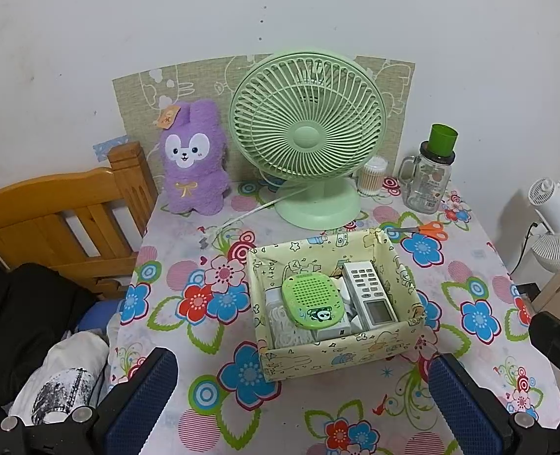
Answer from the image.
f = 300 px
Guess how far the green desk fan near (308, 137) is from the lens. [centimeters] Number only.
38.8

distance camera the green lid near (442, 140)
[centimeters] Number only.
48.2

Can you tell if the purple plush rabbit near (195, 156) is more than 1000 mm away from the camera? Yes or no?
no

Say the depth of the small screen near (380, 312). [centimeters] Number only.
37.1

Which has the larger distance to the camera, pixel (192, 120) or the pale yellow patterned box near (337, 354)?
pixel (192, 120)

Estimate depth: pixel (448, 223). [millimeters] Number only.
571

